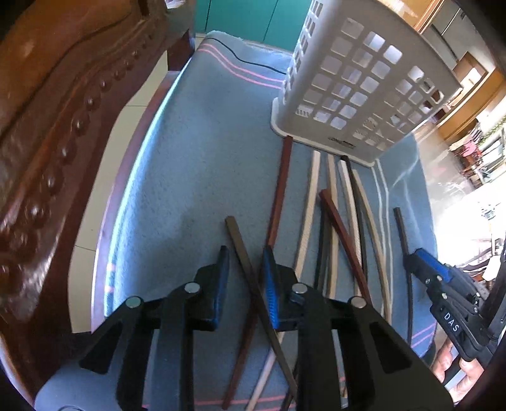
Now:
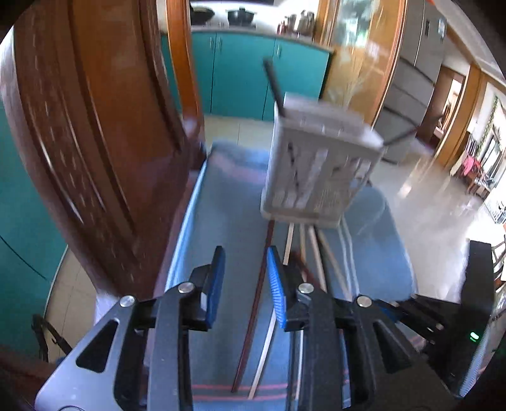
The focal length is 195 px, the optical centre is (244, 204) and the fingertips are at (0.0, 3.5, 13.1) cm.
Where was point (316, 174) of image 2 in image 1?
[374, 81]
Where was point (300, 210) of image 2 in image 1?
[335, 131]
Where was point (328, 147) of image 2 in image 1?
[402, 49]
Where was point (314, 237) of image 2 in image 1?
[346, 174]
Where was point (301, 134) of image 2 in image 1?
[373, 8]
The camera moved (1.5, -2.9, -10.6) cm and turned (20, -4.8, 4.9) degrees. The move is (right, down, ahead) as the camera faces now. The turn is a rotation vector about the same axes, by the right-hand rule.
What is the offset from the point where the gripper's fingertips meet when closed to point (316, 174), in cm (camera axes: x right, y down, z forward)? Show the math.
Same point in image 1: (374, 81)
Lens distortion: too large to triangulate
Depth ≈ 22.8 cm
Right of the camera ≈ 8.9 cm
Down from the camera ≈ -3.6 cm
Offset = (right, down, depth) - fingertips = (8.9, -3.6, 22.8) - (0.0, 3.5, 13.1) = (8.9, -7.1, 9.7) cm
Between the fingers? no
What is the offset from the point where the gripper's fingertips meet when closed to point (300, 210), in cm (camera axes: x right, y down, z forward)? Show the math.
Same point in image 1: (335, 131)
Lens distortion: too large to triangulate
Depth ≈ 28.1 cm
Right of the camera ≈ 8.3 cm
Down from the camera ≈ 0.9 cm
Offset = (right, down, depth) - fingertips = (8.3, 0.9, 28.1) - (0.0, 3.5, 13.1) = (8.3, -2.6, 15.0) cm
Between the fingers? no
